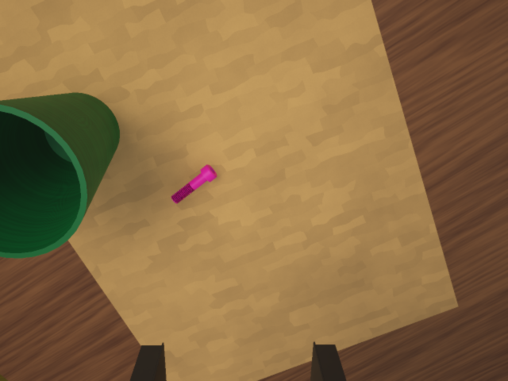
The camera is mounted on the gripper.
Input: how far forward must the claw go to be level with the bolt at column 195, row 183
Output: Approximately 6.9 inches.
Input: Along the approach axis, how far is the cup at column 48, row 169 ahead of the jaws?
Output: Approximately 6.1 inches.
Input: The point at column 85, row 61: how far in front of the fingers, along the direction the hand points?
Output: Approximately 7.1 inches.
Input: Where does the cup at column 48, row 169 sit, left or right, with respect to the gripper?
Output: Left.
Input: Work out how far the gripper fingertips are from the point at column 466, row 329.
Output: Approximately 12.9 inches.
